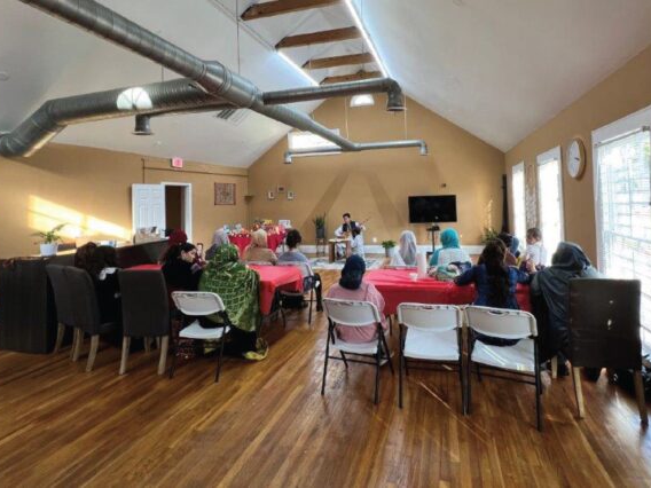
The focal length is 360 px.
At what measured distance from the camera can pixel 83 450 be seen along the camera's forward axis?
7.32 ft

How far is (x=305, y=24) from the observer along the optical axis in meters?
6.22

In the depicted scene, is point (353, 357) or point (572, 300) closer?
point (572, 300)

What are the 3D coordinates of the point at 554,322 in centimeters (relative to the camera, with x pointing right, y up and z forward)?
(168, -57, 261)

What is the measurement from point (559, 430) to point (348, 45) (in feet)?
24.8

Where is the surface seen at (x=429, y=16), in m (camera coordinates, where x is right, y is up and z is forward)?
(1.19, 2.59, 4.09)

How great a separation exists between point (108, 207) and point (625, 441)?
800cm

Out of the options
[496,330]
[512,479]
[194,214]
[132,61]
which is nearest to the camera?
[512,479]

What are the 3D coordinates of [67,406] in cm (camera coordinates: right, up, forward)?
(-195, -122, 277)

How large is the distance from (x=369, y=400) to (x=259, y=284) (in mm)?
1502

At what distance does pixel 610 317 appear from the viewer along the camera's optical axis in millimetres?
2269

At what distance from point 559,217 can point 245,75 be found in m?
5.75

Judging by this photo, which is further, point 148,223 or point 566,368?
point 148,223

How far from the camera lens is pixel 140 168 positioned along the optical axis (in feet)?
25.6

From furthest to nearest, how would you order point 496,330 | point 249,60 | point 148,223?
point 148,223 → point 249,60 → point 496,330

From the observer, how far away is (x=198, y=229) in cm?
952

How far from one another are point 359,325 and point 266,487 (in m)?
1.16

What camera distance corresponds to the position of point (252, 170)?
11438 millimetres

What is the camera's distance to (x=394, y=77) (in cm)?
796

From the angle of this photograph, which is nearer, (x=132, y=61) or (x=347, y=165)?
(x=132, y=61)

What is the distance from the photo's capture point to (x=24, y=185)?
18.4 feet

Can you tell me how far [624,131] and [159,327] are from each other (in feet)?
14.0

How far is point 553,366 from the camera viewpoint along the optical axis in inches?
116
